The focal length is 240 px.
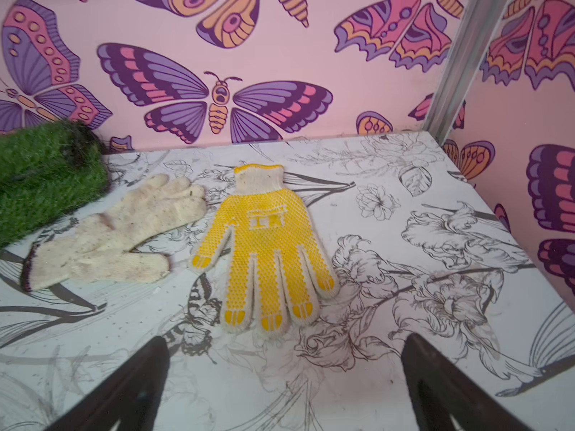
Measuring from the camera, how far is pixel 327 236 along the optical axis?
30.0 centimetres

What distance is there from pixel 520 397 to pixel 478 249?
0.439ft

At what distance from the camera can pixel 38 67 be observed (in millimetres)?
378

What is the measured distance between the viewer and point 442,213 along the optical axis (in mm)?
316

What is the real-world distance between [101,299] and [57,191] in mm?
212

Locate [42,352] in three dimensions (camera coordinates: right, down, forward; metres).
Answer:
(-0.233, 0.121, 0.228)

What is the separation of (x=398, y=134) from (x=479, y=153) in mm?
125

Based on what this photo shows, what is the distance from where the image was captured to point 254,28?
1.173 feet

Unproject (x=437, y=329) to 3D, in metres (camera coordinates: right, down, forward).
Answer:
(0.138, 0.098, 0.227)

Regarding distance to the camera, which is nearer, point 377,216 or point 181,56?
point 377,216

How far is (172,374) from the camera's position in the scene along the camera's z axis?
21.2cm

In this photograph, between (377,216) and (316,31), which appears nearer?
(377,216)

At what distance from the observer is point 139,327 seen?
0.239 meters

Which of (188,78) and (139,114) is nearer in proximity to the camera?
(188,78)

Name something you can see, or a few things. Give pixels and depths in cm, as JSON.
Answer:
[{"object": "yellow glove", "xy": [265, 249], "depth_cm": 28.4}, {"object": "white glove", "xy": [123, 235], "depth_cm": 30.3}]

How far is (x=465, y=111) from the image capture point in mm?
410

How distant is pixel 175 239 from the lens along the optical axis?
307 millimetres

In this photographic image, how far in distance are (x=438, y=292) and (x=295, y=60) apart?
1.200 feet
